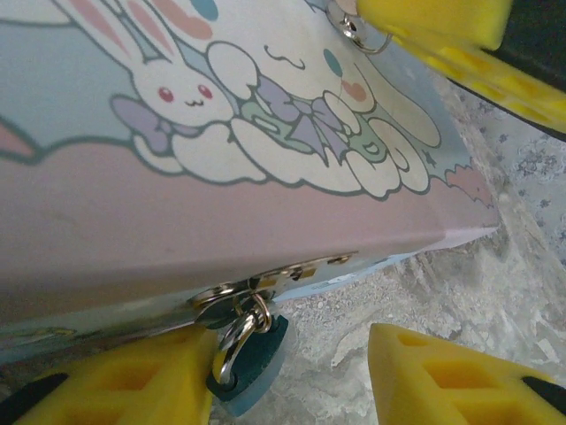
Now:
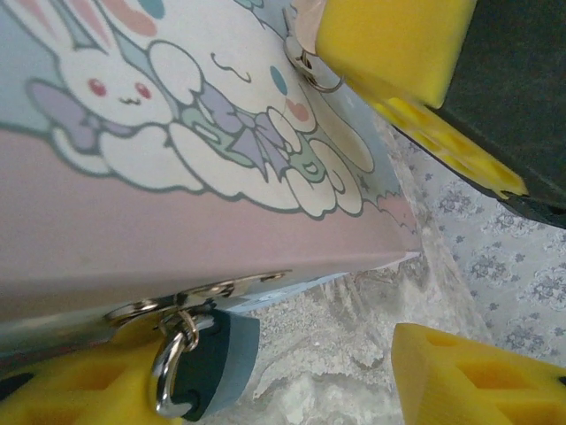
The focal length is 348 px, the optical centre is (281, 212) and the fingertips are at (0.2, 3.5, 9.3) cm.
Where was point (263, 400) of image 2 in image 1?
[340, 368]
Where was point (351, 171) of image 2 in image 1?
[415, 147]
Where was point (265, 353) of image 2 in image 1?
[340, 325]
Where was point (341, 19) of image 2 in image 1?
out of view
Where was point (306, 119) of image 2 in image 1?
[364, 99]
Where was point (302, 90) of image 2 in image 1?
[357, 69]
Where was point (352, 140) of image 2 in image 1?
[414, 114]
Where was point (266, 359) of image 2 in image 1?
[341, 330]
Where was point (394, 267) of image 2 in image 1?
[469, 237]
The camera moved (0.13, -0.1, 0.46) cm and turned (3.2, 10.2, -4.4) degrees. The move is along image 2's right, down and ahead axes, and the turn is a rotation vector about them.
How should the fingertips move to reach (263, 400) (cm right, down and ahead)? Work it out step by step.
In image 1: (340, 368)
Lens distortion: small
With the camera's turn undone = (340, 368) rotated by (-3.2, -10.2, 4.4) degrees = (265, 392)
Shift in y = 392 - 400 = -8 px, too small to triangulate
Depth ≈ 13.1 cm
Right of the camera = (x - centre x) * depth / focal length = (263 - 281) * 13.1 / 348 = -0.7 cm
Down from the camera = (y - centre y) * depth / focal length = (400 - 212) * 13.1 / 348 = 7.1 cm
From the fingertips = (right, down, depth) - fingertips = (-0.7, 7.1, 13.1) - (0.2, 3.5, 9.3) = (-0.9, 3.6, 3.8) cm
Is that point where the fingertips would close? no
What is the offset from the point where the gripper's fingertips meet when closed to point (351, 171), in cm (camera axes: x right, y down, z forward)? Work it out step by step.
In image 1: (415, 147)
Lens distortion: small
With the camera's turn undone = (415, 147) rotated by (-3.2, -10.2, 4.4) degrees = (351, 177)
Shift in y = 177 - 171 = 6 px, too small to triangulate
Depth ≈ 9.9 cm
Right of the camera = (x - centre x) * depth / focal length = (351 - 281) * 9.9 / 348 = 2.0 cm
Down from the camera = (y - centre y) * depth / focal length = (171 - 212) * 9.9 / 348 = -1.2 cm
From the fingertips = (right, down, depth) - fingertips = (2.0, -1.2, 9.9) - (0.2, 3.5, 9.3) = (1.8, -4.7, 0.6) cm
Is that point where the fingertips would close? no
